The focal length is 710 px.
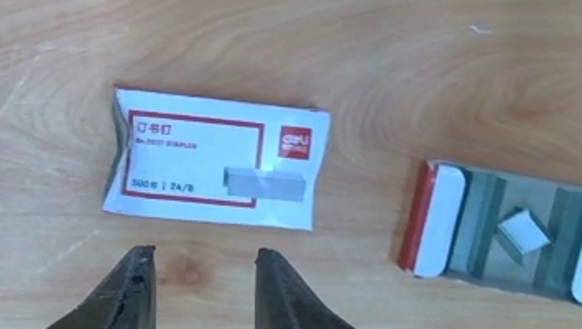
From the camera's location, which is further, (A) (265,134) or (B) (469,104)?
(B) (469,104)

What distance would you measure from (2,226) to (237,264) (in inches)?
3.08

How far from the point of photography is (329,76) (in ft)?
0.778

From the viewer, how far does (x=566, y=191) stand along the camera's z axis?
25.3 centimetres

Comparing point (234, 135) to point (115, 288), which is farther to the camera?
point (234, 135)

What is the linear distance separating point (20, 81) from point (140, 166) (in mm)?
47

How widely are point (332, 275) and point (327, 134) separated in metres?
0.048

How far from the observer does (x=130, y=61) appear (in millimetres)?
223

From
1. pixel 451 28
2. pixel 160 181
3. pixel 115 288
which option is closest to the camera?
pixel 115 288

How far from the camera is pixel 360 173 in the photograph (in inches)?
9.57

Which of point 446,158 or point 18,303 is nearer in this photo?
point 18,303

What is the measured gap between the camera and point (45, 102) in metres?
0.219

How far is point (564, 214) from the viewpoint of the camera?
0.252 meters

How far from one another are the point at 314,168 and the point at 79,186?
0.076 metres

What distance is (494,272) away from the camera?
0.822ft

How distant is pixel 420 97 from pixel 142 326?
0.526 ft

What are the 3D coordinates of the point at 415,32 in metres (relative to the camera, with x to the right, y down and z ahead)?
(0.040, -0.044, 0.241)

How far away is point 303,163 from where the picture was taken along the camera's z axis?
22.6cm

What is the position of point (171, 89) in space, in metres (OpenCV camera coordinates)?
(-0.039, -0.024, 0.227)

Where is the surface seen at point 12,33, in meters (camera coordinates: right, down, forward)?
(-0.088, -0.041, 0.215)

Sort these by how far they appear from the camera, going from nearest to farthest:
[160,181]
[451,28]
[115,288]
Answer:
[115,288] → [160,181] → [451,28]

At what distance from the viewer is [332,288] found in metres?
0.246

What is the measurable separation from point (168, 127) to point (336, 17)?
0.066m
